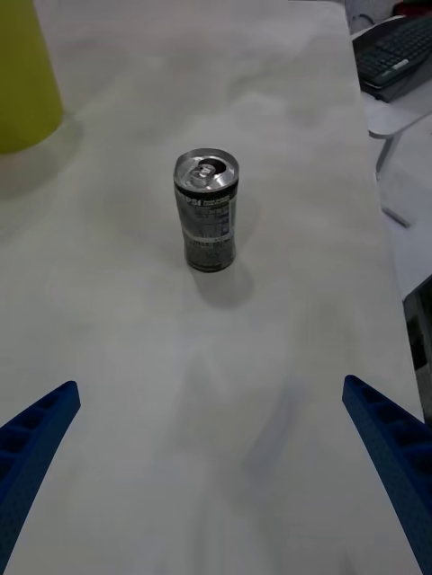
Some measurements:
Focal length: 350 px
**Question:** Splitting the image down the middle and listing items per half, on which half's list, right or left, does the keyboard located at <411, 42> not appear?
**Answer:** left

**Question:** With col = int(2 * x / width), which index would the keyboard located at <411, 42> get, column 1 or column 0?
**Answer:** column 1

